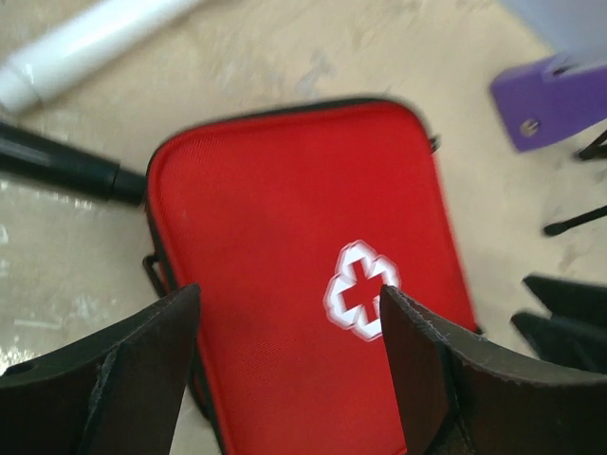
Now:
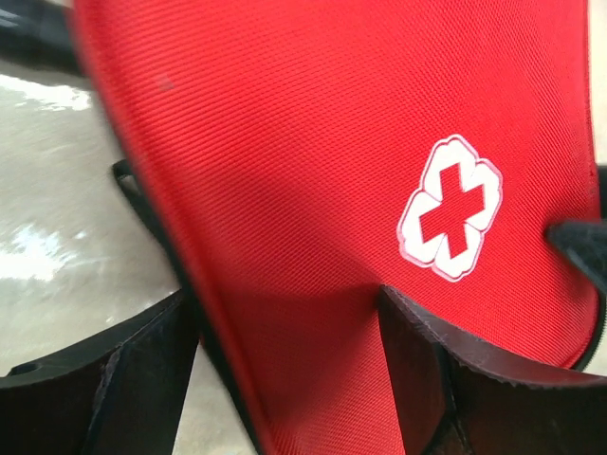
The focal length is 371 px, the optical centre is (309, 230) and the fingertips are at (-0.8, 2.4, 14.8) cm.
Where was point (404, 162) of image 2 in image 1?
[323, 258]
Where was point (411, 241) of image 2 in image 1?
[335, 309]
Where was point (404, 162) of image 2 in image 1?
[323, 258]
